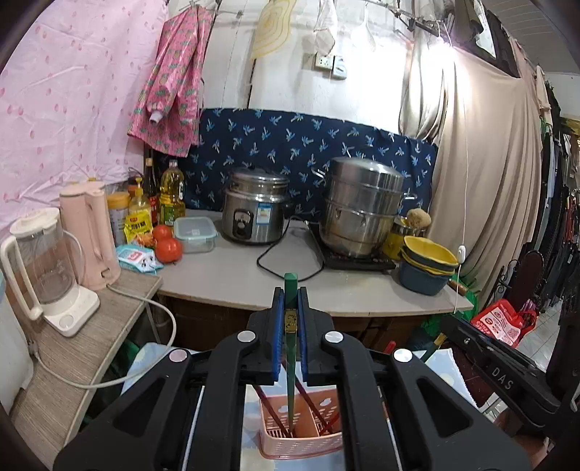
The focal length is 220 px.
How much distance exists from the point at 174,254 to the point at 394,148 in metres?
1.032

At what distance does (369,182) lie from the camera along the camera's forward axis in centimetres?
63.9

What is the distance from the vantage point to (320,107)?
97.3cm

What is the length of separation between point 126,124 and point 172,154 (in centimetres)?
26.4

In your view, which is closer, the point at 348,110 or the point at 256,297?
the point at 256,297

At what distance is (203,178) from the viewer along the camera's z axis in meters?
1.005

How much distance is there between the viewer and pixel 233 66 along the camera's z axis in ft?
2.812

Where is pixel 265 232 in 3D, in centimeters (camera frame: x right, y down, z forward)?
(-8.8, -1.1, 79.5)

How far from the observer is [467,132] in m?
0.730

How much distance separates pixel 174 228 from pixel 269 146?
1.753ft

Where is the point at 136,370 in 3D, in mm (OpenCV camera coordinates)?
(-298, 262, 293)

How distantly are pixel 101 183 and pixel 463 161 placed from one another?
4.426 feet

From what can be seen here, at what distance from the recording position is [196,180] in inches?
39.70

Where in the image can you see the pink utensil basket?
(301,431)

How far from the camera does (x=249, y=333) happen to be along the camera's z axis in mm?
75

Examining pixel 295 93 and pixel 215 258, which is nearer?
pixel 215 258

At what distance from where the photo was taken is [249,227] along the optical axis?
76.0 centimetres

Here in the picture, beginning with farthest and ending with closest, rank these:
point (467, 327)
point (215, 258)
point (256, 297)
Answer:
point (215, 258) > point (256, 297) > point (467, 327)
